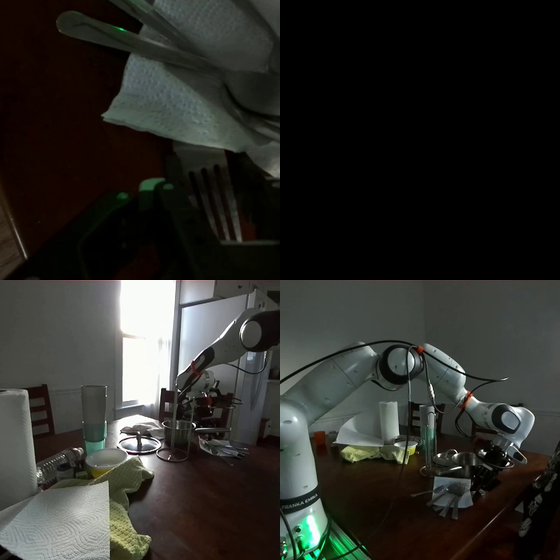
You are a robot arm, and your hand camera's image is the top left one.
Query: From this vantage point, how far off is pixel <31, 149> (cm)? Tell me briefly.
Result: It's 19.5 cm away.
Query: In this picture, how far from the camera is the fork at <208, 161> (cm)? Tell me briefly.
Result: About 17.4 cm.
Query: Is the camera closer to pixel <25, 37> than to pixel <121, 105>? Reply YES or NO.
Result: NO
Query: What's the distance from my viewpoint to pixel <148, 124> (cm)? Tell me briefly.
Result: That's 18.0 cm.
Query: i need the depth for pixel <261, 274>
Use cm. Tell me briefly.
Result: About 8.4 cm.
Query: Tell me the distance from the camera to pixel <265, 245>. Use cm. Tell me briefly.
Result: That's 9.6 cm.
